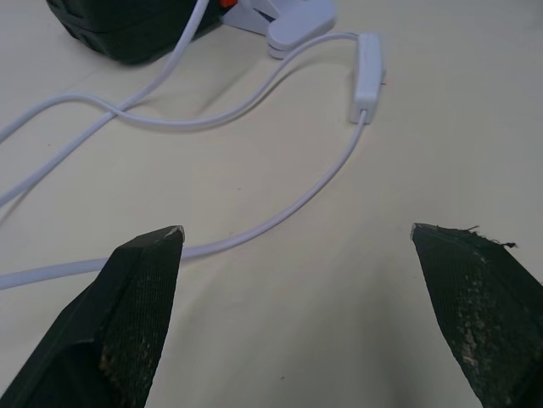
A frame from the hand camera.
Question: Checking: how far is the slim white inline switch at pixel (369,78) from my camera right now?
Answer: 20.3 centimeters.

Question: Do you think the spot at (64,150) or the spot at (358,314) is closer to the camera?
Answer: The spot at (358,314).

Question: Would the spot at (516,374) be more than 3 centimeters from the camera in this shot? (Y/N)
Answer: Y.

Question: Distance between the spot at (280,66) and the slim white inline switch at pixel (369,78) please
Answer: 7.6 centimeters.

